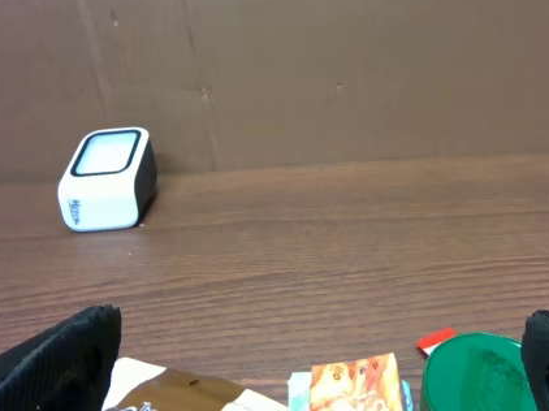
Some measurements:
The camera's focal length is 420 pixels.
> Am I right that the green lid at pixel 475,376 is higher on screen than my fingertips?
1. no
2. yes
1
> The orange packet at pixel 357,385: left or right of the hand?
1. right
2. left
1
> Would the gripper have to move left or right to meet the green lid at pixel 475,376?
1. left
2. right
2
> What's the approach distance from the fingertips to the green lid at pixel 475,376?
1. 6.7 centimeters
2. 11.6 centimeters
1
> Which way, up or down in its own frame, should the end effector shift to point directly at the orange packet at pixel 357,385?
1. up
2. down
2
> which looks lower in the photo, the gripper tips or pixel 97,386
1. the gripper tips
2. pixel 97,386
2
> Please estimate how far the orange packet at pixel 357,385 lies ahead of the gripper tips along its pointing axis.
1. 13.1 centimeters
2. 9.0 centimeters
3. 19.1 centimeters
2
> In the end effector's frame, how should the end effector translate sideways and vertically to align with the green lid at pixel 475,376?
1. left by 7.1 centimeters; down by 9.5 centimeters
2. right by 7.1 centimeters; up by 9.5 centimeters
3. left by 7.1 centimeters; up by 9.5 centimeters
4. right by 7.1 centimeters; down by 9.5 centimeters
4
